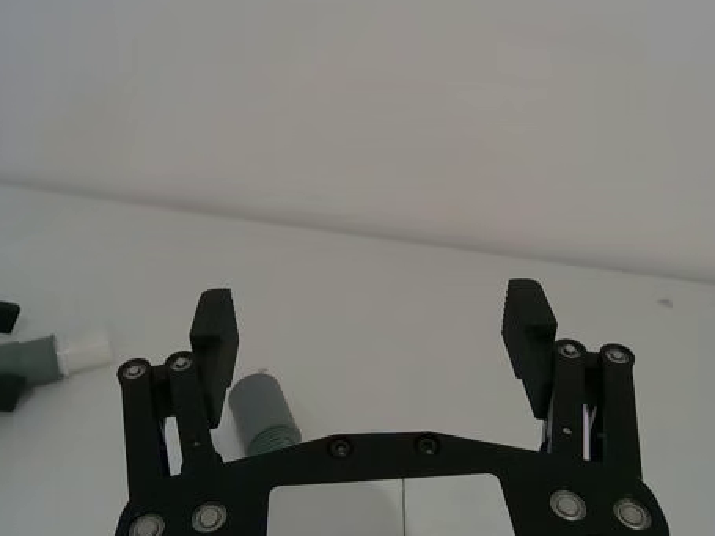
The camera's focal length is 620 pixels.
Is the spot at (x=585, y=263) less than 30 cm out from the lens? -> no
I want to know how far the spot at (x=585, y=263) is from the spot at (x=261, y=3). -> About 297 mm.
